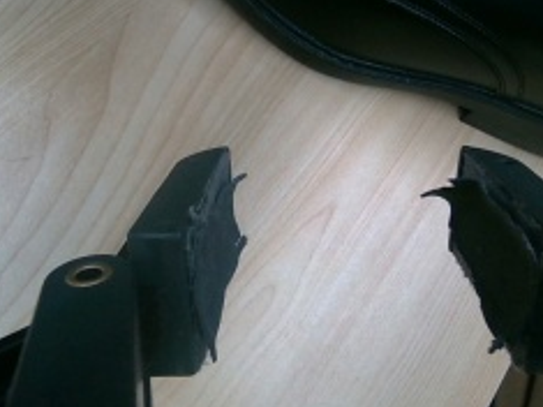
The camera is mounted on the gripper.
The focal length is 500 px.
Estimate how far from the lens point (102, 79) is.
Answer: 0.236 metres
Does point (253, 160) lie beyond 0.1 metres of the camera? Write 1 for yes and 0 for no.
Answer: 1
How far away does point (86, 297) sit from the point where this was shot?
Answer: 0.073 metres
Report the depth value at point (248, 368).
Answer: 0.228 metres
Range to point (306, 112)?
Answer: 0.252 metres
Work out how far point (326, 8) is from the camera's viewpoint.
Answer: 0.222 metres
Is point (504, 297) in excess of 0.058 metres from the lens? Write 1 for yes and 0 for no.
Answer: 1
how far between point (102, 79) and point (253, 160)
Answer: 0.078 metres
